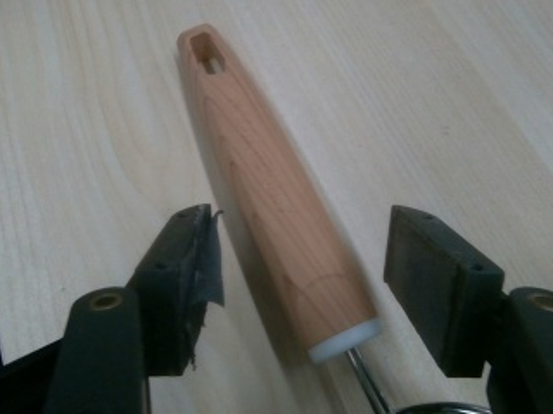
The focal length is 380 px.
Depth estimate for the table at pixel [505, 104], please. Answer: 14.7 centimetres
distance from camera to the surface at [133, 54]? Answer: 14.3 centimetres
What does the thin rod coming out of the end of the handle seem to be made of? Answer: Shiny metal
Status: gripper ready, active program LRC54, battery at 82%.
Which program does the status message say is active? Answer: LRC54
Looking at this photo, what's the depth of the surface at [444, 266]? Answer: 7.4 centimetres
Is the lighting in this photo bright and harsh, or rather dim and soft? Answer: Rather dim and soft
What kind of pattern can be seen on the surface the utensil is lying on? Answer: Pale wood grain
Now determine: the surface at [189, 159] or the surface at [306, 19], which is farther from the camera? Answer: the surface at [306, 19]
